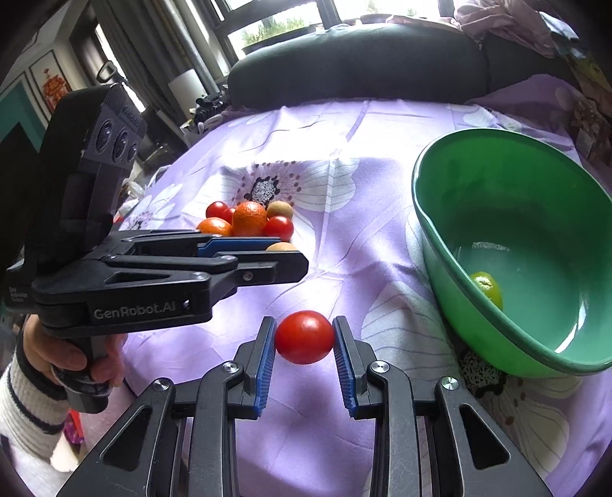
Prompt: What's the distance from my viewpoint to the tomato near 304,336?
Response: 0.102 meters

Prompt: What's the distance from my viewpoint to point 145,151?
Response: 1.886 meters

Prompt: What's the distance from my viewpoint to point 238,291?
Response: 0.206 meters

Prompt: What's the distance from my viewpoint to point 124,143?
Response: 0.094 meters

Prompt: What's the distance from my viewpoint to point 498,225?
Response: 0.161 meters

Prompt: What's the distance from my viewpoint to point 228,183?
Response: 0.310 meters

